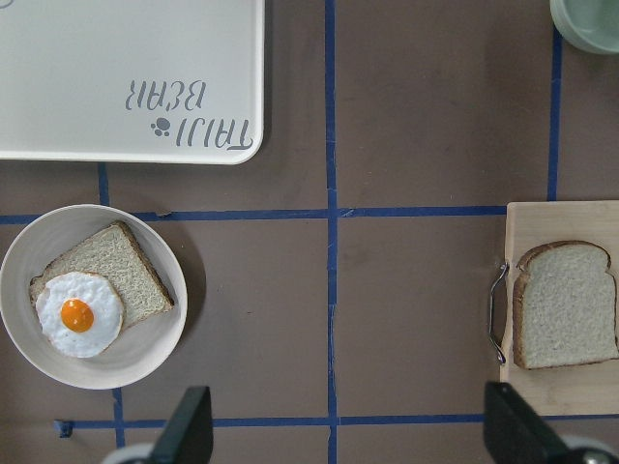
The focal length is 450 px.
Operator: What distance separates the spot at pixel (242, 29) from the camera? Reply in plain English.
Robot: Somewhere near 46 cm.
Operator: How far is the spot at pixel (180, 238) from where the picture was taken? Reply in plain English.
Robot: It's about 49 cm away.
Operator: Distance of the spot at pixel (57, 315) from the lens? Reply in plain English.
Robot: It's about 47 cm away.
